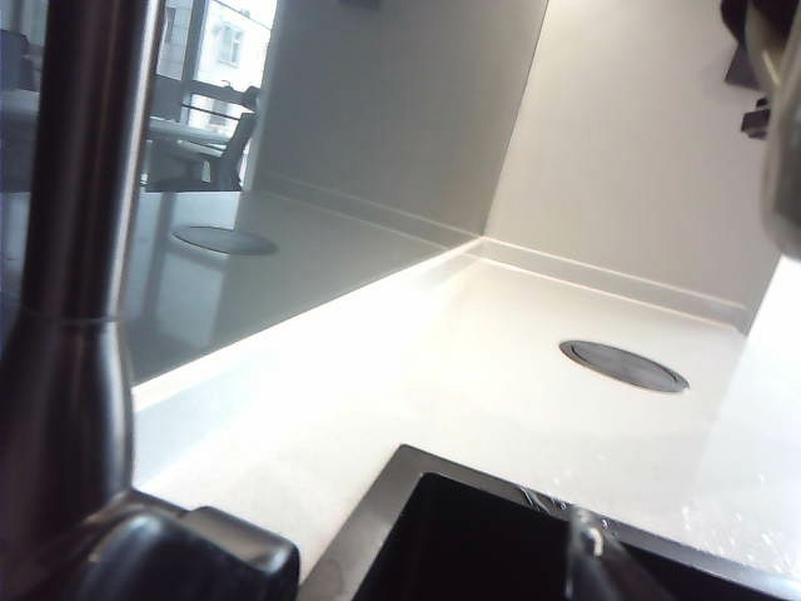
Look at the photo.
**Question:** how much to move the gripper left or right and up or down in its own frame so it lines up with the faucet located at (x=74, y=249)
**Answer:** 7.5 cm left; 2.2 cm up.

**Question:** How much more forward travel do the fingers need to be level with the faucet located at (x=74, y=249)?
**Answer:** 6.5 cm.

